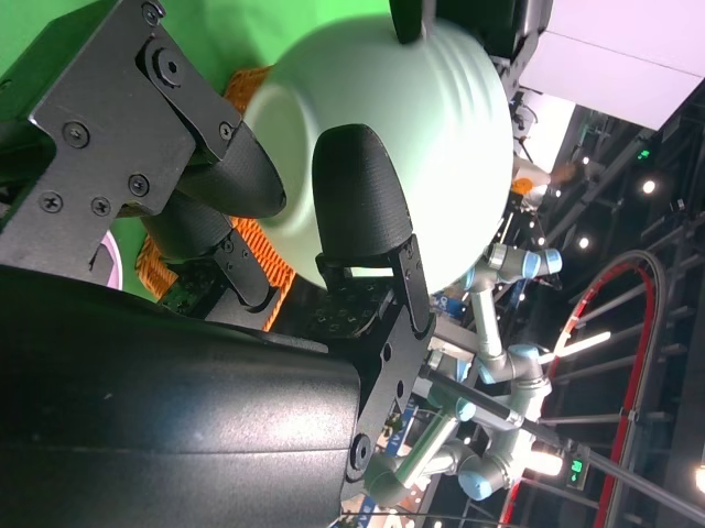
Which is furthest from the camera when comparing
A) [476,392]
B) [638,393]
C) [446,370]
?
[638,393]

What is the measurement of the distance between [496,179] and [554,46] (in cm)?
267.9

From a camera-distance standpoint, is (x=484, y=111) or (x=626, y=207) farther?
(x=626, y=207)

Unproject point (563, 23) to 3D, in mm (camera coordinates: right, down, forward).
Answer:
(1113, -1298, 2285)

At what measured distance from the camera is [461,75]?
9.01 inches

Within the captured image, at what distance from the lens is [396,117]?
21.7 cm

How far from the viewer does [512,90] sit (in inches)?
11.45

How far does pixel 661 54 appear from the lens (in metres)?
2.18

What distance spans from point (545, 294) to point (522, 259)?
5404 mm

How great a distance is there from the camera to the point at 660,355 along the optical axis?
3.78 m

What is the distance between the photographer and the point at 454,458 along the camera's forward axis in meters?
1.54

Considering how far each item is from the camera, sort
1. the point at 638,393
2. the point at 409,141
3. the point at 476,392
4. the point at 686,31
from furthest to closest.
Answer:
the point at 638,393 → the point at 686,31 → the point at 476,392 → the point at 409,141

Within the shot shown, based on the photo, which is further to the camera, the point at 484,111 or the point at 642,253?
the point at 642,253

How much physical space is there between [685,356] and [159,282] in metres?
4.38

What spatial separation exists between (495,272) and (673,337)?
3596mm

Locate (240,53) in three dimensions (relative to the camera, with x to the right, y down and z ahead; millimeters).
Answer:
(-115, -206, 417)

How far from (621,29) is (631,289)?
3.59m

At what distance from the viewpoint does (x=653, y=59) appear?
87.48 inches

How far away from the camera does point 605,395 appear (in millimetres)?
4580

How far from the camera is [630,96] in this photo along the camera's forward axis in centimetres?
242.9

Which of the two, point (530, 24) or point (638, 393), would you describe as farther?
point (638, 393)

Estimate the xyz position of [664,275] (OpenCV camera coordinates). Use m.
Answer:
(2.979, 0.120, 4.102)

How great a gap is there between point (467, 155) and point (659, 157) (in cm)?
613.7
